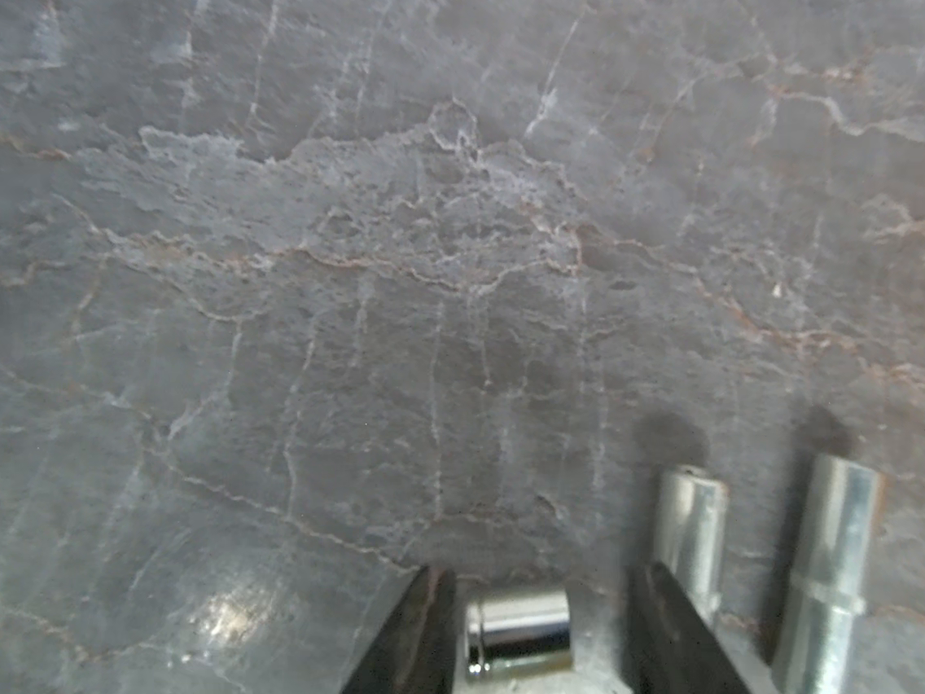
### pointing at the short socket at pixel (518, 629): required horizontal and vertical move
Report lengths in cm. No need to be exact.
0 cm to the left, 2 cm down

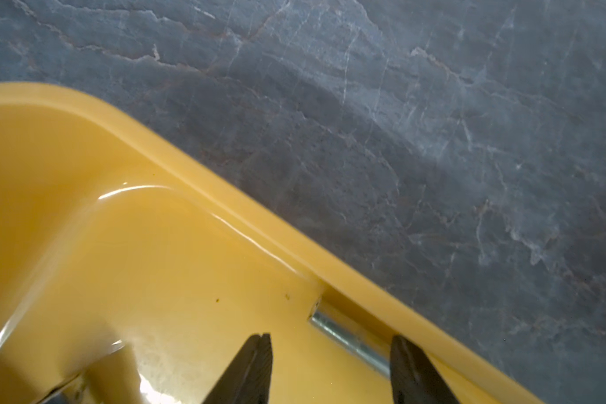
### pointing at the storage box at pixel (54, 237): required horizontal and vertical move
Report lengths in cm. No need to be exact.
12 cm to the left, 1 cm up

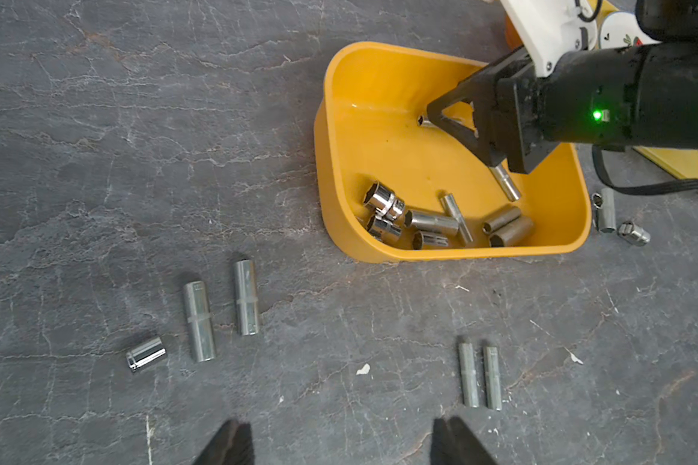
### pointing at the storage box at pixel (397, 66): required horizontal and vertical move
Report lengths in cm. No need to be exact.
5 cm to the right, 3 cm up

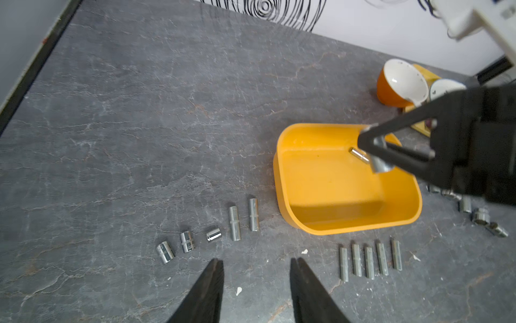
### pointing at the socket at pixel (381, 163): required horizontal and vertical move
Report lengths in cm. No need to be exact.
13 cm to the right, 1 cm up

